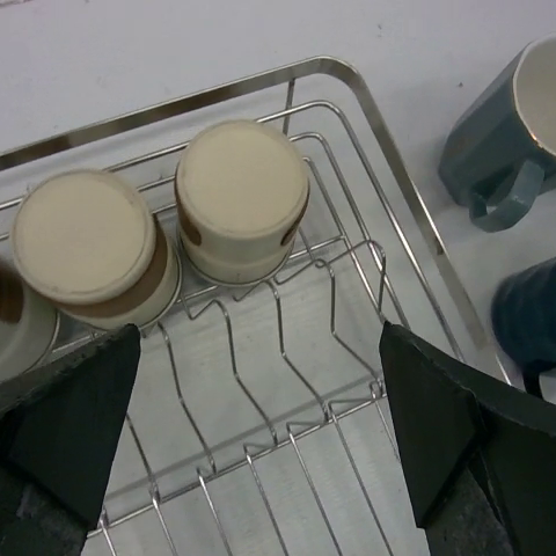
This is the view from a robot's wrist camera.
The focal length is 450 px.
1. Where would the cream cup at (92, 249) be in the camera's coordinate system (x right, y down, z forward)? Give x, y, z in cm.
(-8.4, -1.4, 20.1)
